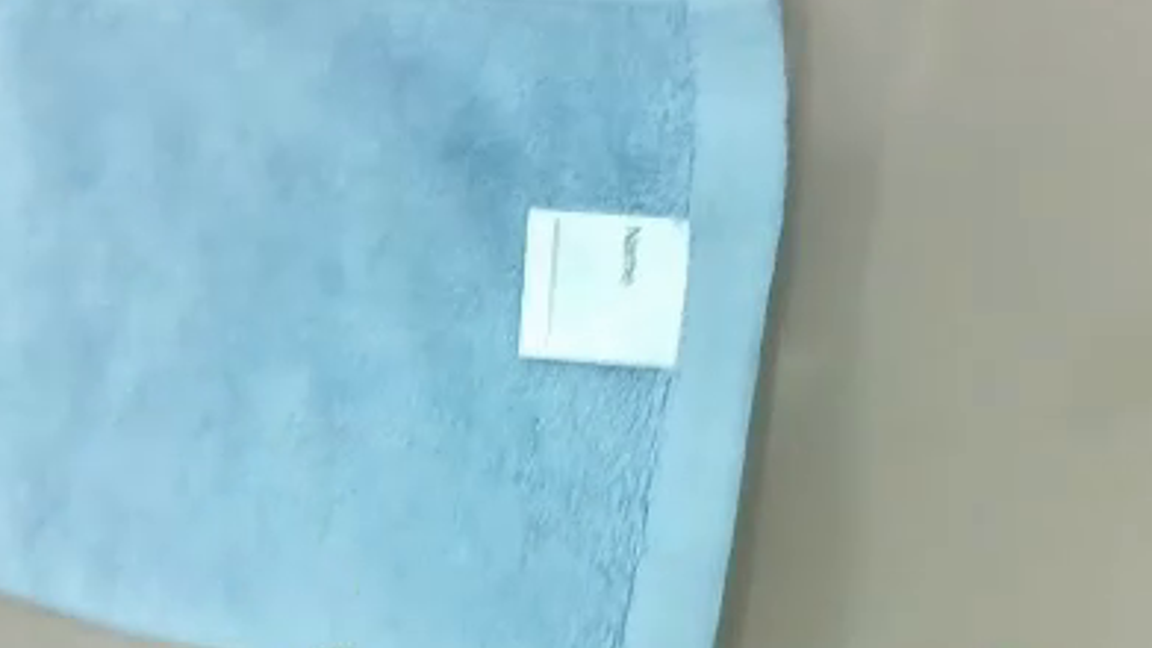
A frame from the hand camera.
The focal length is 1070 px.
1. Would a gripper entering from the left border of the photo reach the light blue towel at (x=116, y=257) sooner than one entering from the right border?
Yes
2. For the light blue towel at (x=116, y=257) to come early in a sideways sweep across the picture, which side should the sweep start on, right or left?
Left
